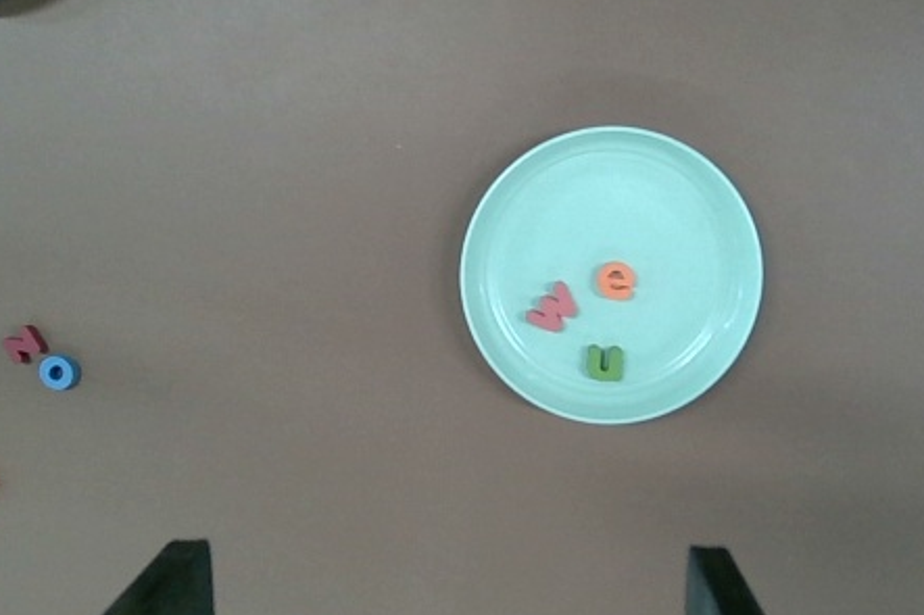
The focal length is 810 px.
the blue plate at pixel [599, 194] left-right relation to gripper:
right
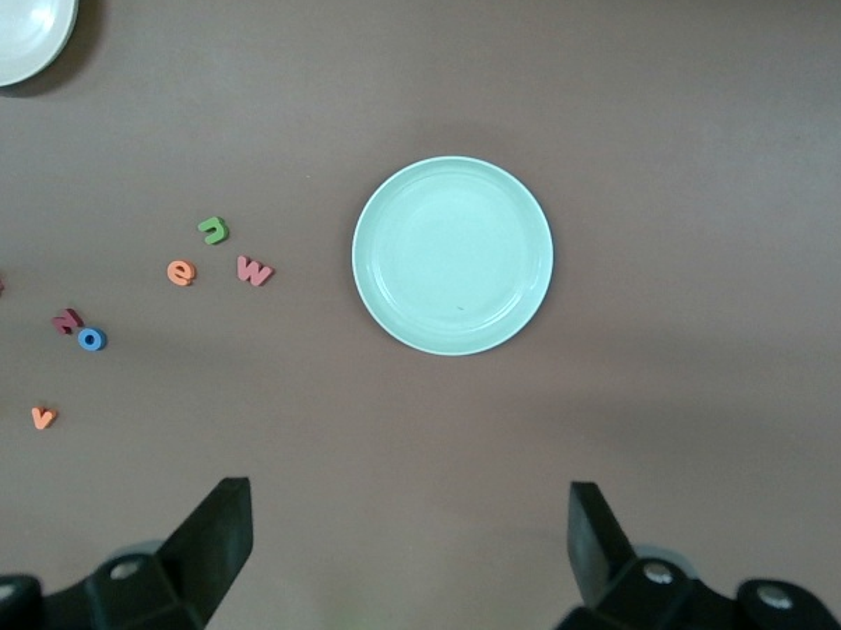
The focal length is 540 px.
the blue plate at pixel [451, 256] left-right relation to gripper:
right
